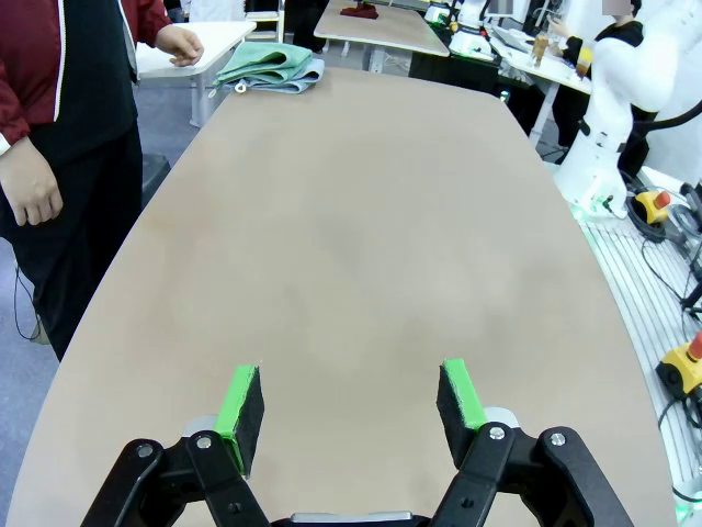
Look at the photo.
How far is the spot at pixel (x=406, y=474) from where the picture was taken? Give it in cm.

27.4 cm

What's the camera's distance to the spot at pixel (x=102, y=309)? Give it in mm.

339 mm

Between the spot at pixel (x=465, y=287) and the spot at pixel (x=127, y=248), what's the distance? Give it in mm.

376 mm

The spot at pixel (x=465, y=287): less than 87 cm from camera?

yes

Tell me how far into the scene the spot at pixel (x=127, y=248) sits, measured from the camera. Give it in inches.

15.6 in

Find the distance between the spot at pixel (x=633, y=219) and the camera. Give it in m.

0.819 m

